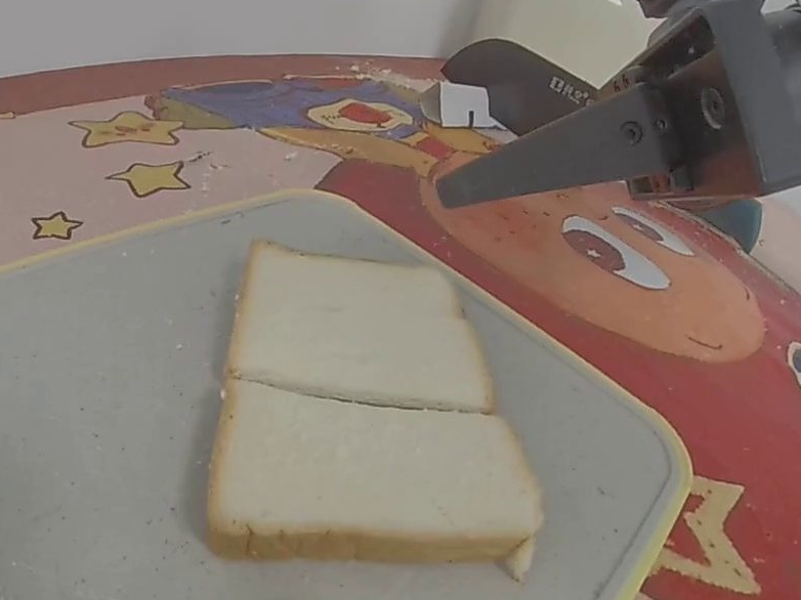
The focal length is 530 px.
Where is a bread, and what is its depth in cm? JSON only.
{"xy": [377, 333], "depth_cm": 15.8}
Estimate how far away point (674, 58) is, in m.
0.13
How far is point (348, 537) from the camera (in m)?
0.11
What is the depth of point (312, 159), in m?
0.29
